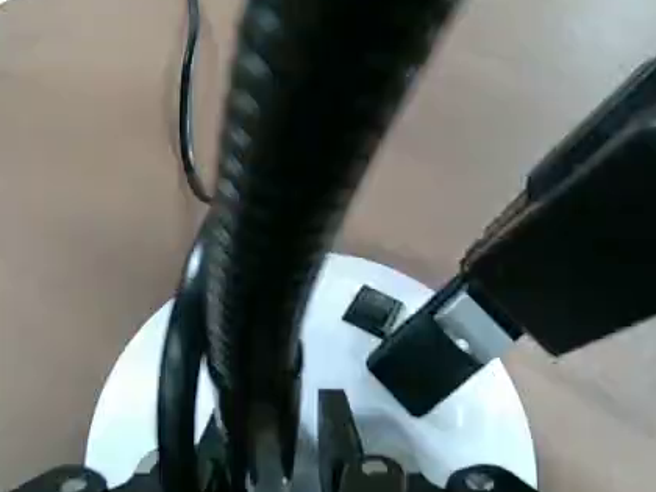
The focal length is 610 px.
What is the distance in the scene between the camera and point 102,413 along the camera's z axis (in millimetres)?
194

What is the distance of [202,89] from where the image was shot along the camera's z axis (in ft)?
0.98

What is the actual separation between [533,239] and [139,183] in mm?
193

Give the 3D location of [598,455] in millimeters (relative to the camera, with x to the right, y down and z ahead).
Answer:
(93, 72, 211)

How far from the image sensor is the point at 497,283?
12.0 centimetres

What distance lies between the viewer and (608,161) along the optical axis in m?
0.09

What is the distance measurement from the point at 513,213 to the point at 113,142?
0.673ft

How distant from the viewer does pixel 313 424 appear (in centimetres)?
19.0

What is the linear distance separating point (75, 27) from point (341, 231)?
188 mm

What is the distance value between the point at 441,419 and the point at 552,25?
0.27 meters

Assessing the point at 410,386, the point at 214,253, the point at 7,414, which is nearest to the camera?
the point at 214,253

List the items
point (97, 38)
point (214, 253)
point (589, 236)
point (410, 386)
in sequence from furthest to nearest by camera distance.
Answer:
point (97, 38) → point (410, 386) → point (589, 236) → point (214, 253)

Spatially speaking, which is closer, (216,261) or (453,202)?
(216,261)

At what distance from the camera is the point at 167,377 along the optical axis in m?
0.09

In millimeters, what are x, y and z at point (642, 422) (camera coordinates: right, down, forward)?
(113, 63, 220)

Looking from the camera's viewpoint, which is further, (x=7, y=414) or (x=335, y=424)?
(x=7, y=414)

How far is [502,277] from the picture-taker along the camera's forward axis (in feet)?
0.39

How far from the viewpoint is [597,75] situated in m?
0.34

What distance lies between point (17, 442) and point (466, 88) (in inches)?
10.22

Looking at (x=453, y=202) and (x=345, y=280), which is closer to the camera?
(x=345, y=280)

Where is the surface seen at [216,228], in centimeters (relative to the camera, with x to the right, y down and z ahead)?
(-1.1, -0.2, 6.1)

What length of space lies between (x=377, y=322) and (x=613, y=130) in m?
0.12

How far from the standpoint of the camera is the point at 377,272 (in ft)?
0.74
